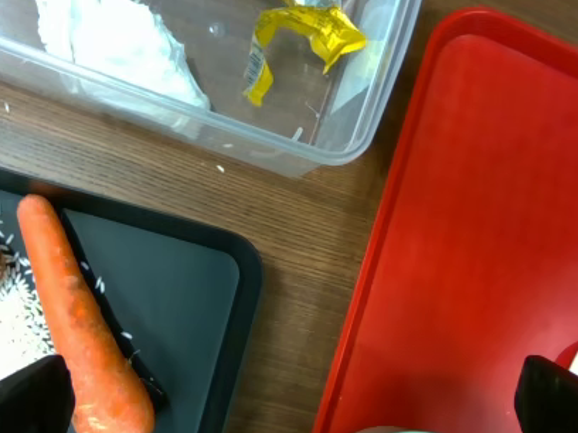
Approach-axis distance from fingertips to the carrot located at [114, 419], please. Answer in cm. 9.0 centimetres or so.
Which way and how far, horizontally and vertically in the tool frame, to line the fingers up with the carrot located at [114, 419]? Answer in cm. Go 9.2 centimetres left and 12.0 centimetres down.
